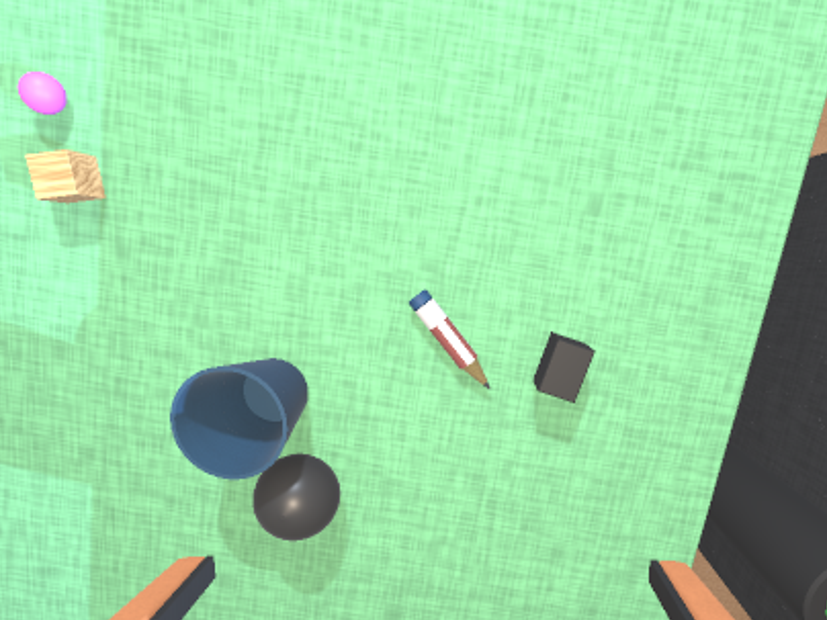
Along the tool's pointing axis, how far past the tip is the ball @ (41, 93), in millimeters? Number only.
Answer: 273
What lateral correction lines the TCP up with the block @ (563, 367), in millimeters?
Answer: right: 79
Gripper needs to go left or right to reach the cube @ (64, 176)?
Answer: left
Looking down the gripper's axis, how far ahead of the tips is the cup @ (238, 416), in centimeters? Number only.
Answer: 28.1
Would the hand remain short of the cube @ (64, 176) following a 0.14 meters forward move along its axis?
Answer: yes
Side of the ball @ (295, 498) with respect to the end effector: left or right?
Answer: left
